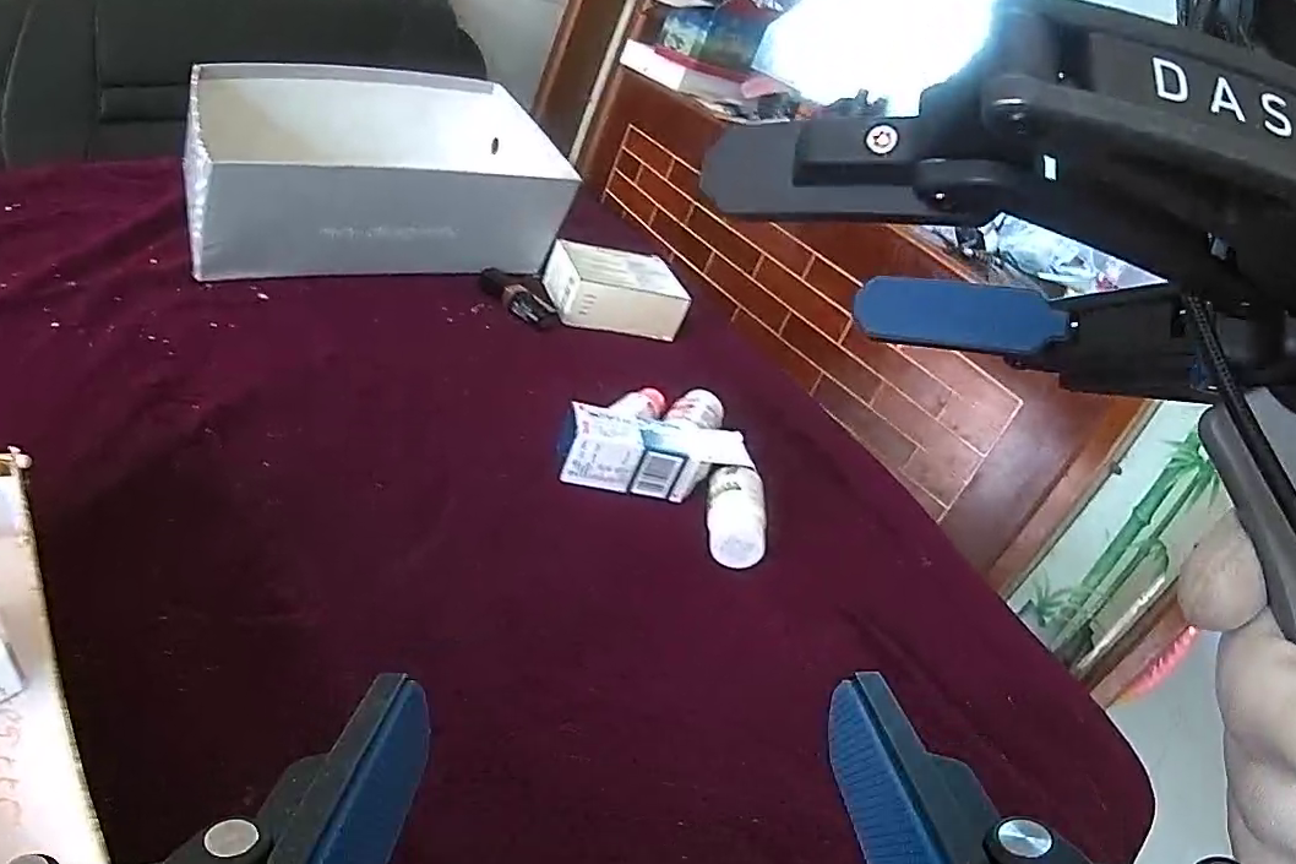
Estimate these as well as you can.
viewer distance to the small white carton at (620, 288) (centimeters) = 56.3
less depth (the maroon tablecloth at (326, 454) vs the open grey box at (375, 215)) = maroon tablecloth
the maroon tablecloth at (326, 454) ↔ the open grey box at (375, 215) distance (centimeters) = 20.3
